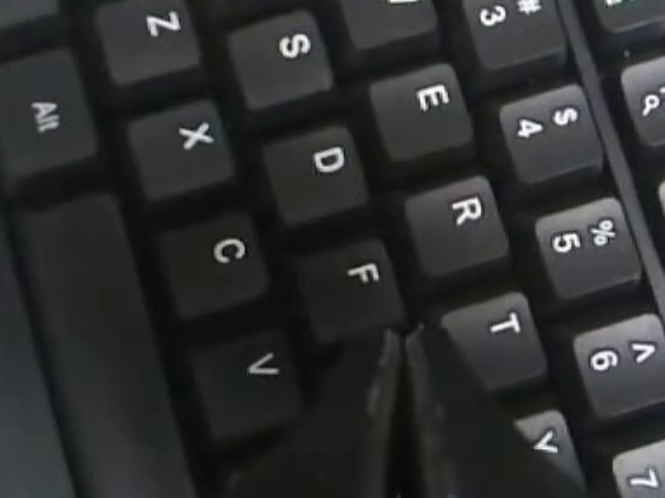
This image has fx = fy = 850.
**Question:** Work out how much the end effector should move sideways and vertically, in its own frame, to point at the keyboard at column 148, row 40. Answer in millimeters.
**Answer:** Left: 39 millimeters; up: 49 millimeters.

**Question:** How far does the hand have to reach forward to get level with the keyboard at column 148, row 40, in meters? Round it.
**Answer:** 0.03 meters.

